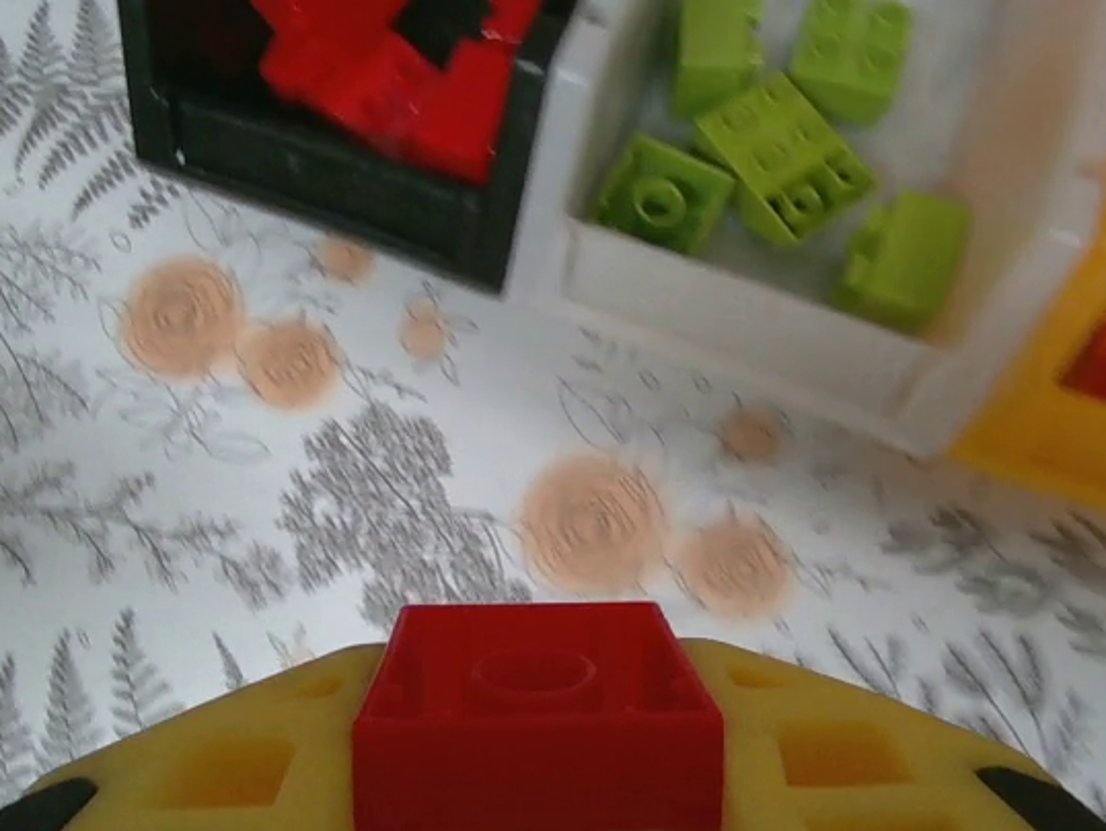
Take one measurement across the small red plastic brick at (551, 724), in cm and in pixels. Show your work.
Actual size ≈ 3.1 cm
Edges: (354, 726), (722, 724)
Size in the image = sqrt((722 - 354)^2 + (726 - 724)^2) = 368 px
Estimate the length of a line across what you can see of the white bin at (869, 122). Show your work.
Actual size ≈ 11.9 cm
Edges: (563, 41), (1104, 185)
Size in the image = sqrt((1104 - 563)^2 + (185 - 41)^2) = 560 px
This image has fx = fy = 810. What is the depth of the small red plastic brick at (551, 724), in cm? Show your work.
Distance from the camera = focal length * actual size / size in the image = 810 * 3.1 / 368 = 6.8 cm
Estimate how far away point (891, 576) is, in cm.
22.4
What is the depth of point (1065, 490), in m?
0.20
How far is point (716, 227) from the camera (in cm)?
24.6
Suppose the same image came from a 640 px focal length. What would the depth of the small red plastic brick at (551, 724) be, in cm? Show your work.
Distance from the camera = focal length * actual size / size in the image = 640 * 3.1 / 368 = 5.4 cm
